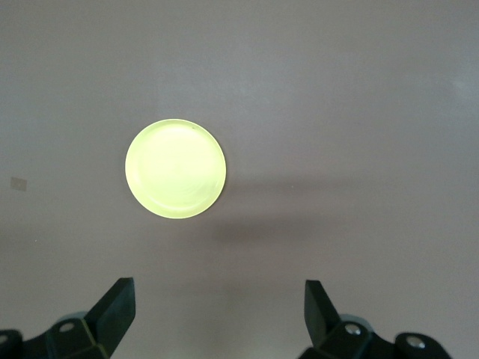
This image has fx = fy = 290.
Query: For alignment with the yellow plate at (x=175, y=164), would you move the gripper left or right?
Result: My answer: left.
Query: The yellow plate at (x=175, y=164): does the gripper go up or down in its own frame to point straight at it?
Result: The gripper should go up.
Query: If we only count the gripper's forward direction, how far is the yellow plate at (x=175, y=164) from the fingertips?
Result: Roughly 39.2cm ahead of the tips.
